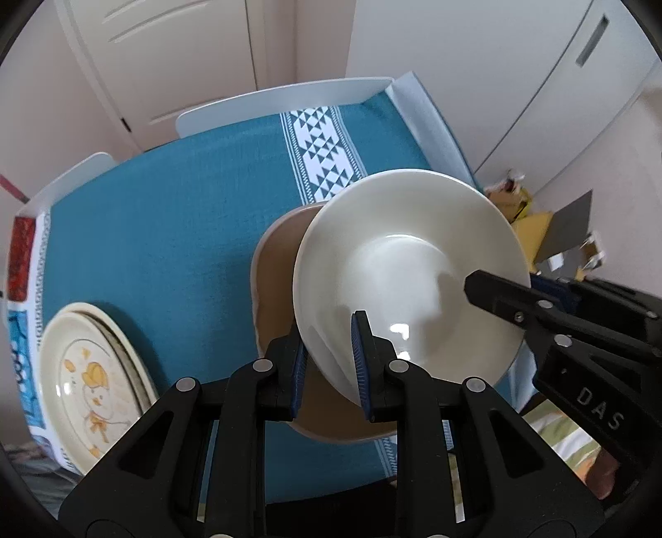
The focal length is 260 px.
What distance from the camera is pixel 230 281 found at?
18.7 cm

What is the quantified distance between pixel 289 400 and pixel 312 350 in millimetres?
32

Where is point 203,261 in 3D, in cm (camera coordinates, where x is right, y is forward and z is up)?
(-10.4, 19.1, 0.0)

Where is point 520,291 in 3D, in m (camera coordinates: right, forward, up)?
(0.097, 0.101, -0.015)

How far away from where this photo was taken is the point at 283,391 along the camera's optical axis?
7.1cm

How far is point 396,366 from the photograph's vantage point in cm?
7.6

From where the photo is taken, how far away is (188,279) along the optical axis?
184 millimetres

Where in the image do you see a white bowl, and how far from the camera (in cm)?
(409,281), 14.7 cm

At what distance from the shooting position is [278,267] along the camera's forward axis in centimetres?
13.6

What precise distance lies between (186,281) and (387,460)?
8.48 inches

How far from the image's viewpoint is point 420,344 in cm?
14.3

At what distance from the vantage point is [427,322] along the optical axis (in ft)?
0.478

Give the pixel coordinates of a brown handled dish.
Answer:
(277, 281)

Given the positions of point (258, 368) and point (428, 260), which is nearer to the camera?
point (258, 368)

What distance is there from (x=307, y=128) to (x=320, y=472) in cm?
32.0

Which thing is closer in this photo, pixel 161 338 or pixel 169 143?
pixel 161 338

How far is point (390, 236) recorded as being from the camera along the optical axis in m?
0.148

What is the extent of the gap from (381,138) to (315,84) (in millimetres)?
99

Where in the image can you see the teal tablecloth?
(165, 232)

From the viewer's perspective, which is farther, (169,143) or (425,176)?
(169,143)
